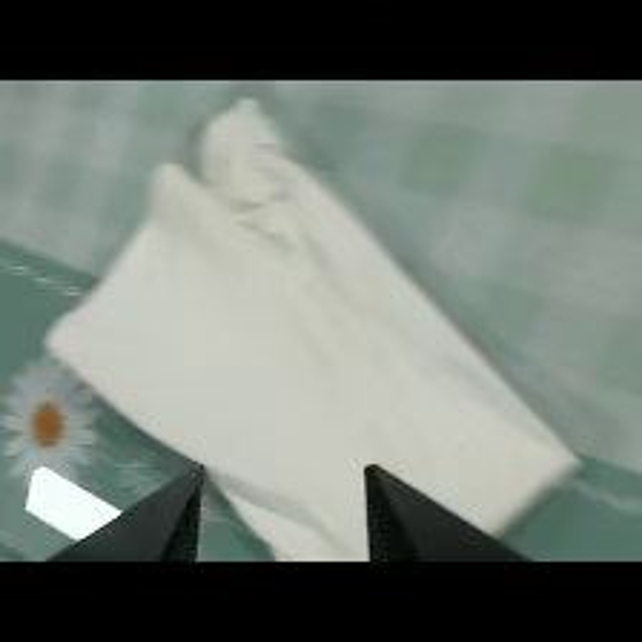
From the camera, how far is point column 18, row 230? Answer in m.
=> It's 0.606m away.
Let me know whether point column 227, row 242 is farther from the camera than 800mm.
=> no
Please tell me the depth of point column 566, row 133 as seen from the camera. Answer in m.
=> About 0.345m from the camera.
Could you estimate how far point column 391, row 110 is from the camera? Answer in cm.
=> It's roughly 39.6cm from the lens.
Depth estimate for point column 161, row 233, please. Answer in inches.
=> 20.0in.
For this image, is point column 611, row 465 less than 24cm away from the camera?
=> no
